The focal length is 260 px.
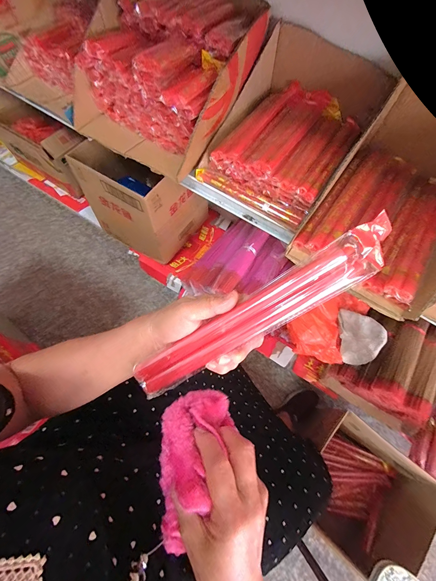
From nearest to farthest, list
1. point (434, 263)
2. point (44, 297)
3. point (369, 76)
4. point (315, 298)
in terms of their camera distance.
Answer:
point (315, 298) → point (434, 263) → point (369, 76) → point (44, 297)

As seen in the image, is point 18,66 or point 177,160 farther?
point 18,66

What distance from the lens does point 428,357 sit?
2.691 feet

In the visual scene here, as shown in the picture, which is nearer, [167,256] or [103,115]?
[103,115]

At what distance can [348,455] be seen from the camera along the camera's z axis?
0.891 meters

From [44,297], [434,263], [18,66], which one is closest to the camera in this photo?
[434,263]

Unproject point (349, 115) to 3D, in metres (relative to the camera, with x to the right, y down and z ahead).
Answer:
(0.313, -0.417, 0.625)

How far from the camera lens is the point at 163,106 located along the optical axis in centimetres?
57.0

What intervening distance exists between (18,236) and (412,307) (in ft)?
6.325

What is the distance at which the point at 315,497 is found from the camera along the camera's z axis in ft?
1.701

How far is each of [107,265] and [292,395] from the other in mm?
1106

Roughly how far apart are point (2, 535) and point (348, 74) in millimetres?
855

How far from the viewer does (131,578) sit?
0.203m

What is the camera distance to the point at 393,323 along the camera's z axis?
84.9 cm

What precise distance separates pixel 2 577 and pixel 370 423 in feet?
4.073

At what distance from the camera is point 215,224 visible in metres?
1.305

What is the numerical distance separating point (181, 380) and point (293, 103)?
2.264ft

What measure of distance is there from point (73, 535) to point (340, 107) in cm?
84.0

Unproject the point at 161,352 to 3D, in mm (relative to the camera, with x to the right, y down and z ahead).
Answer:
(-60, 66, 282)

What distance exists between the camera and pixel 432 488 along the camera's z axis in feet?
2.368

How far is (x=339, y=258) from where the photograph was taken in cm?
22.8

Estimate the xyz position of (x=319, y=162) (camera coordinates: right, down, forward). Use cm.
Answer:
(21.5, -27.2, 55.6)

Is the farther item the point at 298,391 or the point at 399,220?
the point at 298,391
